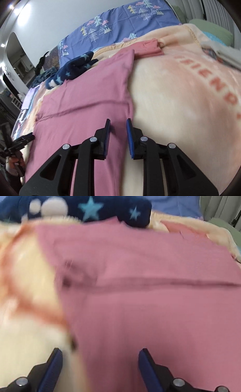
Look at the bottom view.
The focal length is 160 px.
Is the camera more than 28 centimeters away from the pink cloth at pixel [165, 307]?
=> No.
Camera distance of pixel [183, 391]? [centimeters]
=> Approximately 6.6 centimeters.
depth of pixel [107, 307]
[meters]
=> Roughly 0.151 meters from the viewpoint.
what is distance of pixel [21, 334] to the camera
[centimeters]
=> Maybe 10.9 centimeters.
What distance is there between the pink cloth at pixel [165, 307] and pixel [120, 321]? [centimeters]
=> Approximately 6.0 centimeters.
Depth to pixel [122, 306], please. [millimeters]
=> It's roughly 157 millimeters from the lens.
